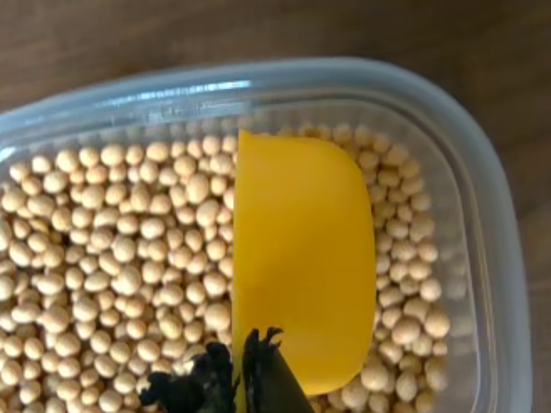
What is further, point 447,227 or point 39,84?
point 39,84

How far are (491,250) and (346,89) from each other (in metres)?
0.052

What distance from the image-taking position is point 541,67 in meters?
0.195

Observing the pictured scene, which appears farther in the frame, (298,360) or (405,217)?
(405,217)

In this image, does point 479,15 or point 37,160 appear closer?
point 37,160

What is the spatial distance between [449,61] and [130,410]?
158 millimetres

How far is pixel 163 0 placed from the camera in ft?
0.702

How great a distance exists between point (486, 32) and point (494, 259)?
10.1cm

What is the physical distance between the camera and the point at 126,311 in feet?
0.531

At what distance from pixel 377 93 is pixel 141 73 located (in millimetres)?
114

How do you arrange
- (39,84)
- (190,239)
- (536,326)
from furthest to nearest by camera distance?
(39,84) > (536,326) > (190,239)

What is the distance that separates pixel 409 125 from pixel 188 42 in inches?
4.32

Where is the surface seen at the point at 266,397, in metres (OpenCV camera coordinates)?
(-0.001, 0.027, 0.078)

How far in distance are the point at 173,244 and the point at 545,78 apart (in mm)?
138

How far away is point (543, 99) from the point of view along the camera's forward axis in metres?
0.195

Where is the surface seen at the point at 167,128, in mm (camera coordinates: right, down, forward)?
(-31, -22, 154)

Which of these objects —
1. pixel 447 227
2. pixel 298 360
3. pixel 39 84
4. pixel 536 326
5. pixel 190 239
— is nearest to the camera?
pixel 298 360

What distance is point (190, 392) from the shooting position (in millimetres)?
79

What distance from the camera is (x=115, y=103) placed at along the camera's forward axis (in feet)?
0.475

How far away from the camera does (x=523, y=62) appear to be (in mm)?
196

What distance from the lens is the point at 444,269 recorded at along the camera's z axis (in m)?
0.148

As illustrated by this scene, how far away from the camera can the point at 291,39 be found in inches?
8.16

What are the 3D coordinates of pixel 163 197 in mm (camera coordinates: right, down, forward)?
(-35, -3, 166)
